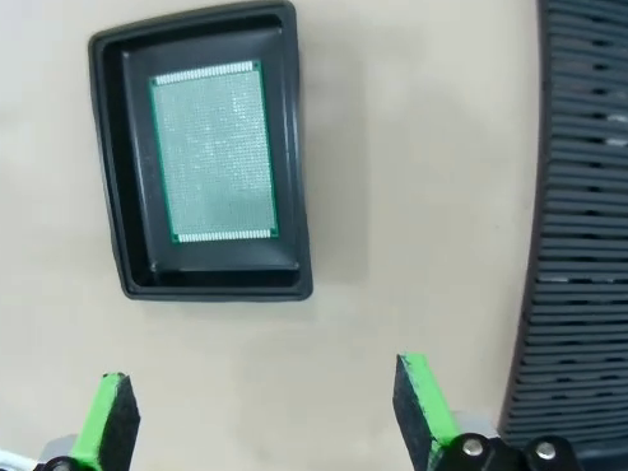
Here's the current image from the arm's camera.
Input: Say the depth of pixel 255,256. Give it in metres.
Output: 0.322m
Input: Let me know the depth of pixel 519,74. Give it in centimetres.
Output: 27.0cm
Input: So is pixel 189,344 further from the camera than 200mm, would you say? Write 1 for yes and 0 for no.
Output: 1
